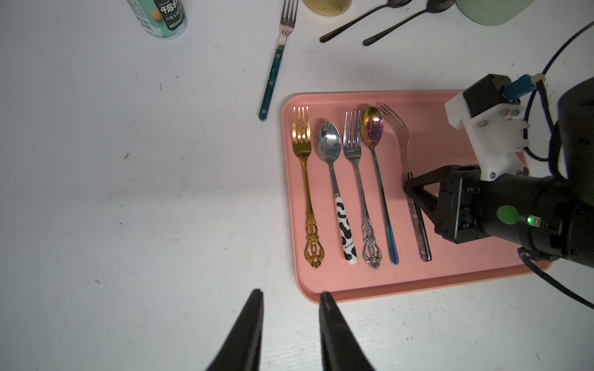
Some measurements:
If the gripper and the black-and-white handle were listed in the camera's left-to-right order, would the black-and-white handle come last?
yes
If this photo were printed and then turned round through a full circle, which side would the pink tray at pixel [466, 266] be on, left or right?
right
